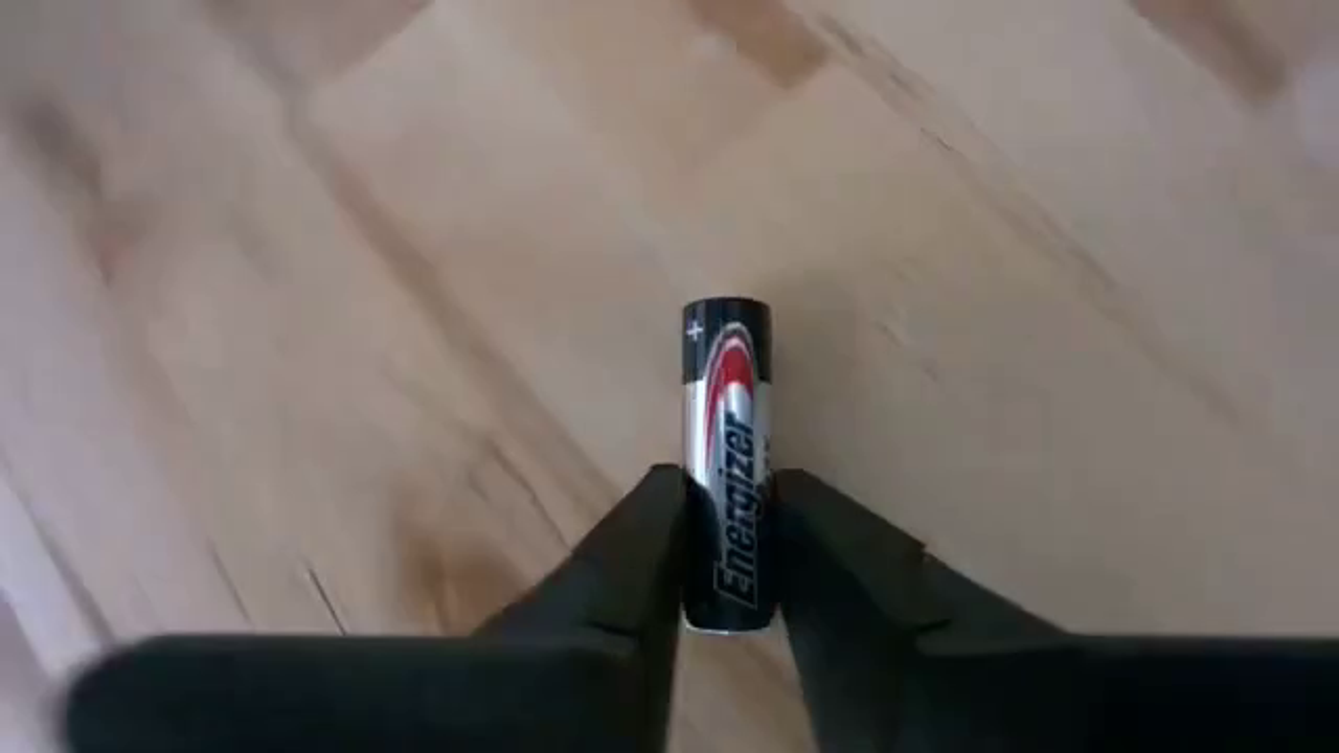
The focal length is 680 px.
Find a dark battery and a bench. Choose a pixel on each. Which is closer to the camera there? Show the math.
Dark battery: pixel (727, 448), depth ≈ 9.4 cm
Bench: pixel (379, 314), depth ≈ 11.9 cm
Depths: 9.4 < 11.9
Closer: dark battery
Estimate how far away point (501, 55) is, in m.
0.12
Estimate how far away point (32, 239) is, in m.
0.12
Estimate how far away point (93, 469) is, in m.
0.12
